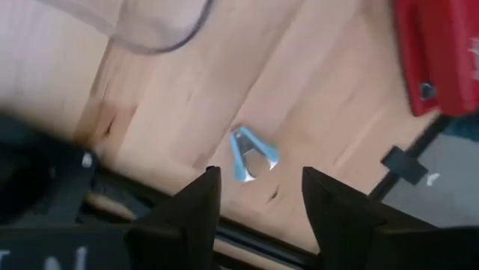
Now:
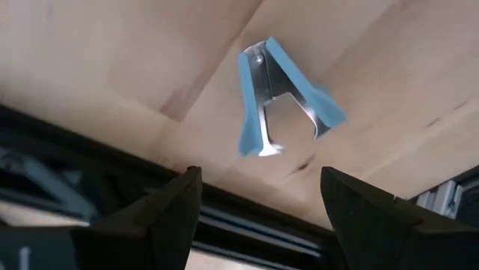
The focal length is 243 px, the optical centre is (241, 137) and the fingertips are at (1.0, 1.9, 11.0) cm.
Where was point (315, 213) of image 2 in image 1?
[292, 235]
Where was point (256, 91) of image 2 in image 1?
[239, 148]
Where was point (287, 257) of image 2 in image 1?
out of view
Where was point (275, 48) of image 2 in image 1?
[245, 130]
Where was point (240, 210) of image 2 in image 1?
[240, 231]
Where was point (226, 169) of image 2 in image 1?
[228, 200]
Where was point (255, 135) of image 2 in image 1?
[240, 170]
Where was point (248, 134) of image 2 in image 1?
[237, 169]
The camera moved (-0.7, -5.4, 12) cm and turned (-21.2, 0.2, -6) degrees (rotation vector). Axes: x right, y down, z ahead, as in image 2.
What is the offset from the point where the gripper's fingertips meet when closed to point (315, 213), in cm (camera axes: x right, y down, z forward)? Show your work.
Match in image 1: (292, 235)
Lens distortion: small
Corrected for the turn = (292, 235) rotated by (21.2, -0.2, 6) degrees = (282, 145)
Shift in y = 145 - 213 = -68 px
Pixels from centre = 145 - 137 = 8 px
Depth = (focal length * move down - pixels from centre * move ahead) / shift = (243 * (-5.4) - 8 * 12) / (-68) = (-1312.2 - 96) / (-68) = -1408.2 / (-68) = 20.7 cm
Right of the camera = (x - centre x) * depth / focal length = (315 - 241) * 20.7 / 243 = 6.3 cm
Down from the camera = (y - centre y) * depth / focal length = (213 - 137) * 20.7 / 243 = 6.5 cm
Offset = (right, down, depth) - fingertips = (6.3, 6.5, 20.7) - (1.0, 1.9, 11.0) = (5.3, 4.6, 9.7) cm
Between the fingers? no
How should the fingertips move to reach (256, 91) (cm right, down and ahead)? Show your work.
Match in image 1: (239, 148)
Lens distortion: small, but the point shifts too little to triangulate reliably
Depth ≈ 10.6 cm
Right of the camera = (x - centre x) * depth / focal length = (256 - 241) * 10.6 / 243 = 0.7 cm
Down from the camera = (y - centre y) * depth / focal length = (91 - 137) * 10.6 / 243 = -2.0 cm
Offset = (right, down, depth) - fingertips = (0.7, -2.0, 10.6) - (1.0, 1.9, 11.0) = (-0.3, -3.9, -0.4) cm
Between the fingers? no
